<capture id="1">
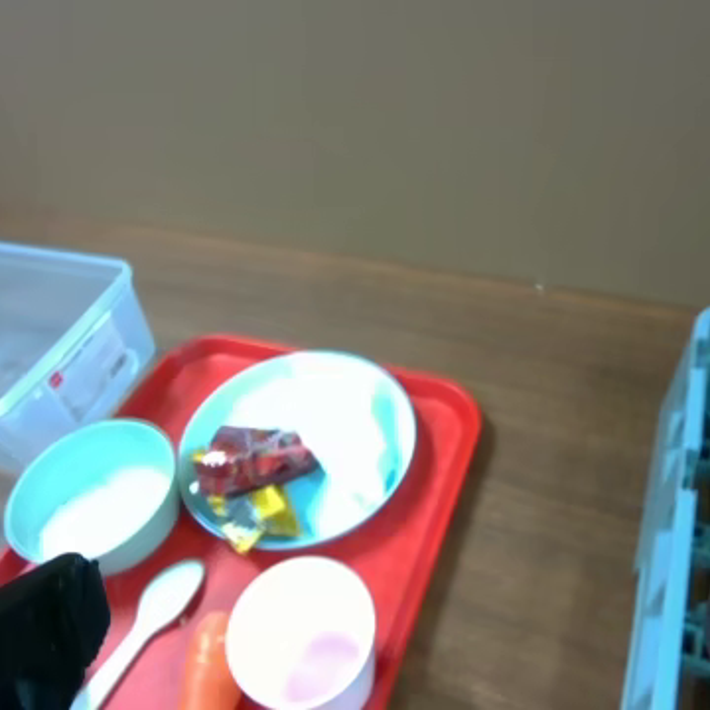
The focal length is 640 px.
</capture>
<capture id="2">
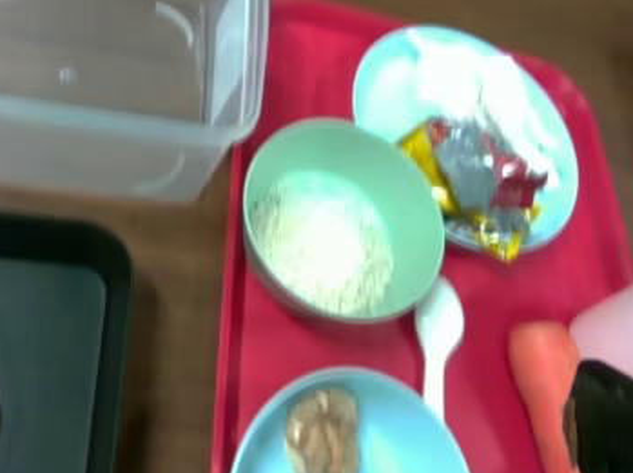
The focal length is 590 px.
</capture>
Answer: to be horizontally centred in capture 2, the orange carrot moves left.
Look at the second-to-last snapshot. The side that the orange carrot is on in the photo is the left.
